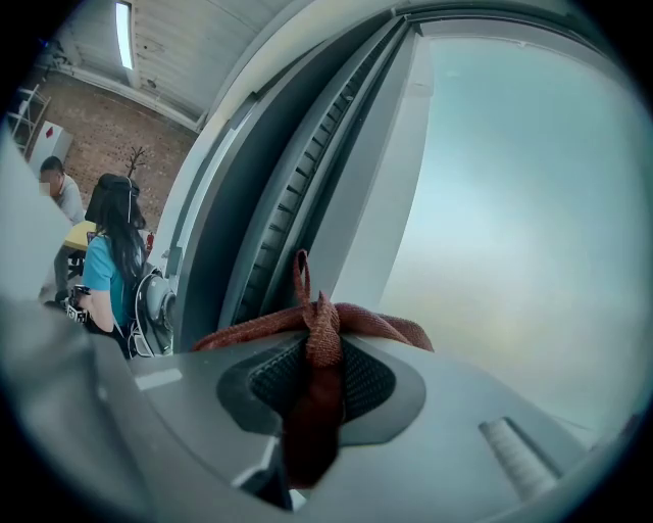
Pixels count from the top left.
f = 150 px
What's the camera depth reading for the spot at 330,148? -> 10.7cm or so.
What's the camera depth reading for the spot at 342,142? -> 11.1cm or so.
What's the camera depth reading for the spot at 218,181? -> 10.2cm or so.
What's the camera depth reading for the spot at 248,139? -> 9.5cm or so.
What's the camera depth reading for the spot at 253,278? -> 10.0cm or so.
